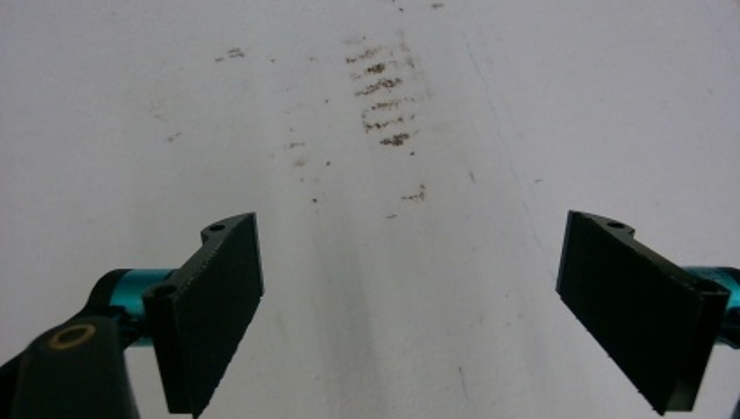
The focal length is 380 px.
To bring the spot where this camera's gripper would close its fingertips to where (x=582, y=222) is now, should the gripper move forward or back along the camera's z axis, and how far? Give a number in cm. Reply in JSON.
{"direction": "back", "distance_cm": 1.7}

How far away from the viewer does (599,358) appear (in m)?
0.201

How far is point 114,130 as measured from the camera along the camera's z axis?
200 millimetres

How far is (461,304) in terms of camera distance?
0.199 m

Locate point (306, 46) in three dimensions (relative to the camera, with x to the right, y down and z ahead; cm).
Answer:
(-3.7, -9.5, 22.1)

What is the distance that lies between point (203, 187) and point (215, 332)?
139 millimetres

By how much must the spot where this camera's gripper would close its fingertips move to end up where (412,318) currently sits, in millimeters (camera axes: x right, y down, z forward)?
(13, 50, 83)

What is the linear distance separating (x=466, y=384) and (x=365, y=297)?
67 millimetres

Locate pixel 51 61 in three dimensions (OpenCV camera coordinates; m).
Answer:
(-0.173, -0.080, 0.205)

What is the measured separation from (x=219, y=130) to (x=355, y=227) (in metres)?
0.091

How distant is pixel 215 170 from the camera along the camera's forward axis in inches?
7.91

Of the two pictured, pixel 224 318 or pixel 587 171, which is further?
pixel 587 171

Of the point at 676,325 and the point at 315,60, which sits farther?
the point at 315,60

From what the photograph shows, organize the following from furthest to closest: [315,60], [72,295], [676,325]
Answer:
1. [315,60]
2. [72,295]
3. [676,325]

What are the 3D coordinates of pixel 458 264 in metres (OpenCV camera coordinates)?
(0.048, 0.030, 0.204)

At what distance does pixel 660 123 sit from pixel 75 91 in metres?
0.342

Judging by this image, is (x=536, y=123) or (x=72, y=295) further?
(x=536, y=123)

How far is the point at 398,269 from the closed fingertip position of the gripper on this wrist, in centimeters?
9.1

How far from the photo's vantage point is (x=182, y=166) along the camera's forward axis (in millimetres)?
200

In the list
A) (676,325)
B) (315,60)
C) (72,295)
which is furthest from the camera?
(315,60)

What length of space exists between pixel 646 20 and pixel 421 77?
164mm

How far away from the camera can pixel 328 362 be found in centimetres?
18.7

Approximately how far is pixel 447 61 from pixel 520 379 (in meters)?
0.183

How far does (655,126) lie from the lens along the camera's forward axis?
0.235 m

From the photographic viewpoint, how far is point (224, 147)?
204 mm

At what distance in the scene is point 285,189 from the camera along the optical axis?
20.3cm

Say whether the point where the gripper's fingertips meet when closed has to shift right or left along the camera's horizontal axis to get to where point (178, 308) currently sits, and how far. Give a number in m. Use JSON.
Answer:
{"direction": "left", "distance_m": 0.041}
